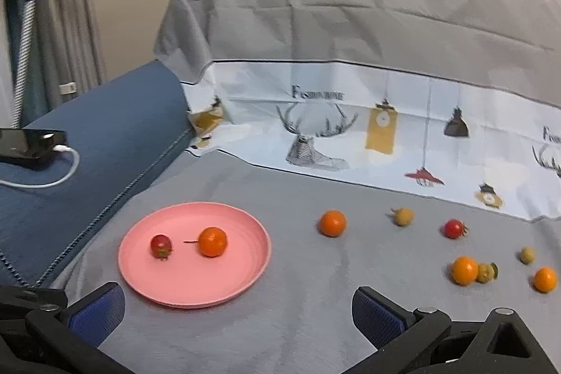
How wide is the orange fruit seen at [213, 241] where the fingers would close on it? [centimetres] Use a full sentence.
The orange fruit seen at [213, 241] has a width of 4.0 cm.
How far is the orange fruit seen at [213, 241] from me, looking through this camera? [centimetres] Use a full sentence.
The camera is separated from the orange fruit seen at [213, 241] by 45.6 cm.
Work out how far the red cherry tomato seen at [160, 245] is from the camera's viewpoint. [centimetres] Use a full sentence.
From where the picture was taken, the red cherry tomato seen at [160, 245] is about 45.8 cm away.
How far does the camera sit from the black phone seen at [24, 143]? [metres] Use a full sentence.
Relative to the camera, the black phone seen at [24, 143] sits at a depth of 0.412 m.
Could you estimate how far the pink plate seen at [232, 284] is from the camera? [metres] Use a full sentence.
Looking through the camera, the pink plate seen at [232, 284] is about 0.426 m away.
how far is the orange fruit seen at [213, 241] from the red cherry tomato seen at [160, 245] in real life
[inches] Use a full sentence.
The segment joining the red cherry tomato seen at [160, 245] and the orange fruit seen at [213, 241] has a length of 2.8 in.
